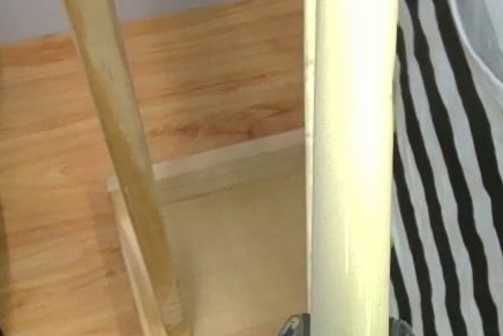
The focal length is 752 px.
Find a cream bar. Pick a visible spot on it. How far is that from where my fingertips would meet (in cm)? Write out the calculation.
Where the fingertips would meet: at (352, 334), depth ≈ 14.9 cm
Cream bar: at (356, 162), depth ≈ 10.6 cm
Forward = object depth - fingertip depth = 10.6 - 14.9 = -4.3 cm
Right of the fingertips ≈ 0.1 cm
Down from the fingertips ≈ -3.0 cm
Straight-line distance = √(forward² + right² + down²) = √((-4.3)² + 0.1² + (-3.0)²) = 5.2 cm
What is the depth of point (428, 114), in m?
0.427
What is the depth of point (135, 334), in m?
0.607
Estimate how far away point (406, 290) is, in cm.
48.9
